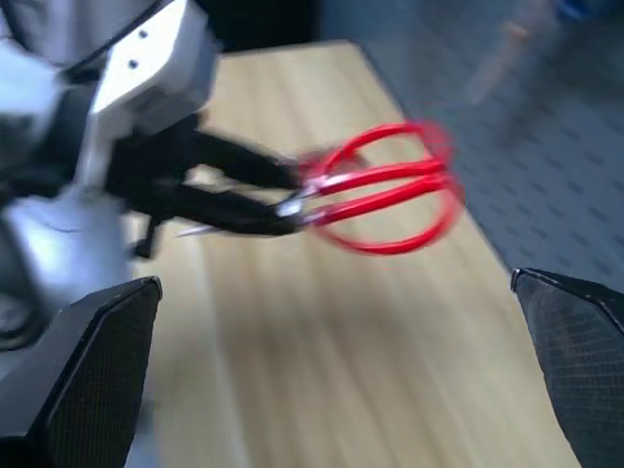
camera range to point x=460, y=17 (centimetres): 40
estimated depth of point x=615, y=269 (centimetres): 31
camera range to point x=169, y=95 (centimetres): 20
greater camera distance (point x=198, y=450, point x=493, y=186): point x=493, y=186
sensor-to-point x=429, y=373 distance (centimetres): 35
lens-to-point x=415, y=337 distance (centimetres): 37
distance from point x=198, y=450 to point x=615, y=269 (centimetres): 28
